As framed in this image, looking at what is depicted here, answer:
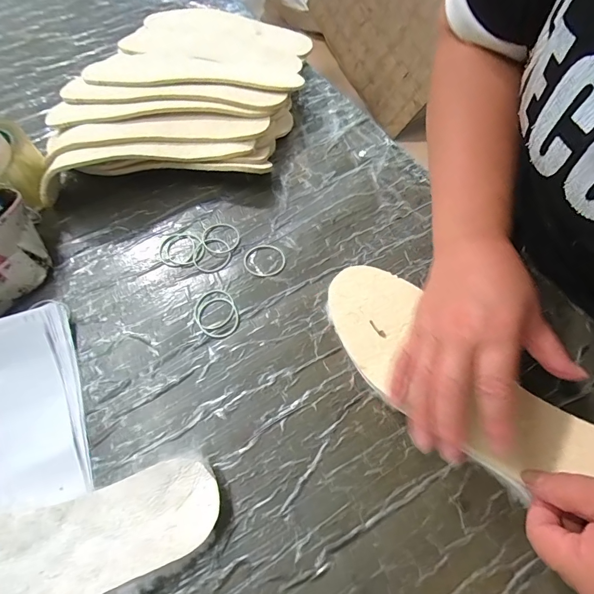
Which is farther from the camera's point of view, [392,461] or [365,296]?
[365,296]

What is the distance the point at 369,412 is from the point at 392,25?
5.397 feet

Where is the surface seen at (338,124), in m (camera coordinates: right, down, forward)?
(0.052, -0.219, 0.488)

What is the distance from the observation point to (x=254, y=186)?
0.449 m

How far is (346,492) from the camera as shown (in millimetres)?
299

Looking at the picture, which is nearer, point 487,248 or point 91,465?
point 487,248

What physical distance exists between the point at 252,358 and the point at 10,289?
0.806 ft

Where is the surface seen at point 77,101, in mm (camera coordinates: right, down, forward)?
(-253, -226, 445)

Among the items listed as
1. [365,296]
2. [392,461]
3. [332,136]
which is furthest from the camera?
[332,136]

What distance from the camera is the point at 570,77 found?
21.1 cm

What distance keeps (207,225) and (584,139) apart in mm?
336

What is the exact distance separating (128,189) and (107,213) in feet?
0.121

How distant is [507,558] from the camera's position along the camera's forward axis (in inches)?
10.76

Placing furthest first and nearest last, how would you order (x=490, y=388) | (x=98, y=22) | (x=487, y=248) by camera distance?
(x=98, y=22) → (x=487, y=248) → (x=490, y=388)

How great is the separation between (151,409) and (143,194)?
0.249m

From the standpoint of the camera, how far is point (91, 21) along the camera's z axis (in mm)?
620

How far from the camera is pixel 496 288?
0.860 feet

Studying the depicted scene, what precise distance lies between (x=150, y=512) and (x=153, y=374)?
113 millimetres

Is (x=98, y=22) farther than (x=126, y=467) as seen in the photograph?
Yes

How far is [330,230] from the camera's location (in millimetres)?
415

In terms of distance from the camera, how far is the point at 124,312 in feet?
1.256

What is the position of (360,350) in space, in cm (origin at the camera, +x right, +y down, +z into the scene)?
(5.4, 4.6, 33.0)

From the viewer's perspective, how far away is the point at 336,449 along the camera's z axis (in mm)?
314
